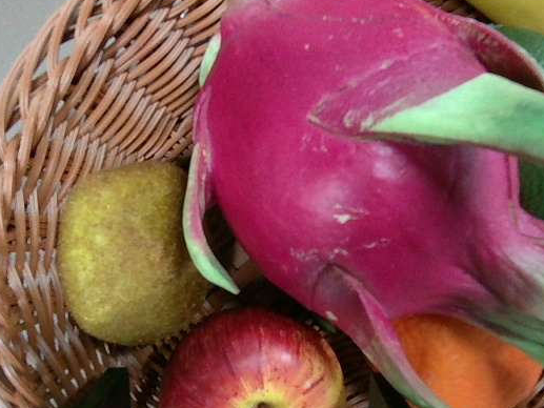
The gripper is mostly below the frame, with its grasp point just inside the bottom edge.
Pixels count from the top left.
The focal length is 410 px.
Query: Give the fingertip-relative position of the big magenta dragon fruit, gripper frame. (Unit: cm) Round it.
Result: 3 right, 8 up, 6 back
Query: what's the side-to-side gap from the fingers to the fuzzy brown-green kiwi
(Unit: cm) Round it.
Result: 4 left
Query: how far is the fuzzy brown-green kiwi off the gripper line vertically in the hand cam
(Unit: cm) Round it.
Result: 6 up
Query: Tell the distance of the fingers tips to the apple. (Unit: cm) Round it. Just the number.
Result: 3
